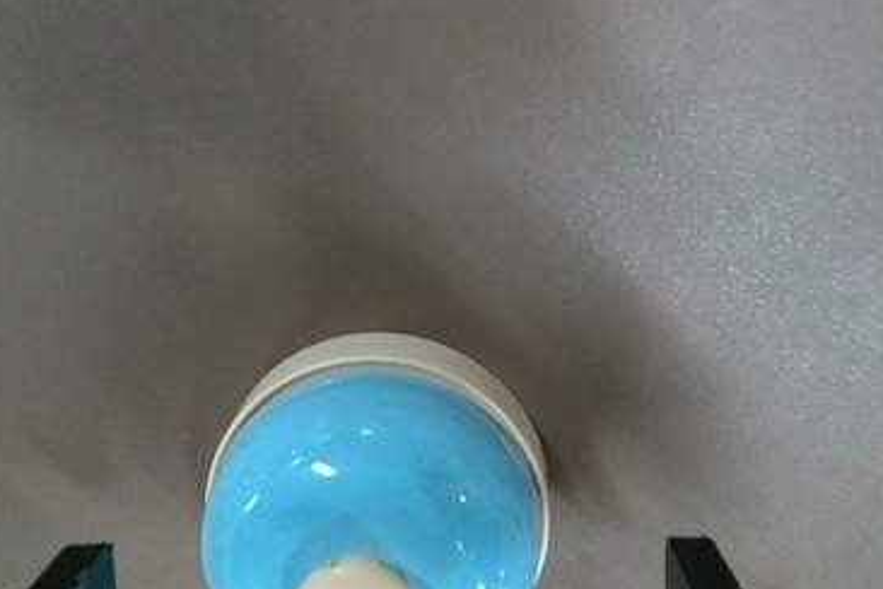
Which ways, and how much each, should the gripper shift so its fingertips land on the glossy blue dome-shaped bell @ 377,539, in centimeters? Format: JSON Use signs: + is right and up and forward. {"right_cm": -0.1, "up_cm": 1.3, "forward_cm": -2.0}
